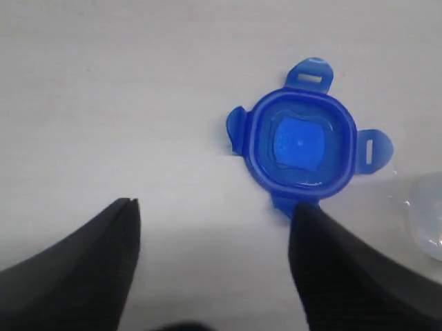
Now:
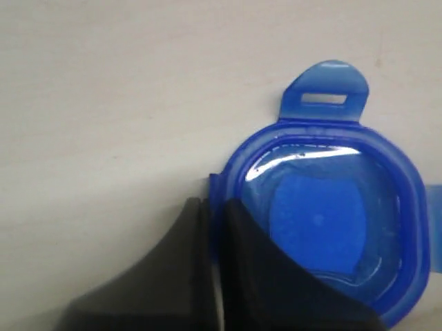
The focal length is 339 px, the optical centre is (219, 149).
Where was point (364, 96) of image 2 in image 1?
[331, 79]
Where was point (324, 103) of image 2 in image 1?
[309, 82]
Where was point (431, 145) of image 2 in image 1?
[363, 118]
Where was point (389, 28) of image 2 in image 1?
[352, 53]
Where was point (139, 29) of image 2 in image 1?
[216, 24]
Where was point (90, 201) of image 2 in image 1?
[174, 108]
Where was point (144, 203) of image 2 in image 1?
[203, 116]
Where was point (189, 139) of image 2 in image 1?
[233, 88]
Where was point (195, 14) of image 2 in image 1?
[248, 23]
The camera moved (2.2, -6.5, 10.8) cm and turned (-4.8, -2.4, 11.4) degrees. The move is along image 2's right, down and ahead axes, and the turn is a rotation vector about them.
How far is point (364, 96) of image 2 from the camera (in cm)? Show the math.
Same point in image 1: (331, 79)
Lens distortion: small
With the camera's turn undone = (331, 79) rotated by (4.8, 2.4, -11.4) degrees = (330, 25)
Disparity in y = 25 - 96 = -71 px
Pixels from centre = 25 - 149 = -124 px
Depth = (focal length × move down - pixels from centre × move ahead) / disparity = (339 × (-6.5) - (-124) × 10.8) / (-71) = (-2203.5 - (-1339.2)) / (-71) = -864.3 / (-71) = 12.2 cm
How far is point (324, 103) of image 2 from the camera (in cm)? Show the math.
Same point in image 1: (309, 82)
Lens distortion: small
With the camera's turn undone = (309, 82) rotated by (4.8, 2.4, -11.4) degrees = (308, 33)
Disparity in y = 33 - 103 = -70 px
Pixels from centre = 33 - 149 = -116 px
Depth = (focal length × move down - pixels from centre × move ahead) / disparity = (339 × (-6.5) - (-116) × 10.8) / (-70) = (-2203.5 - (-1252.8)) / (-70) = -950.7 / (-70) = 13.6 cm
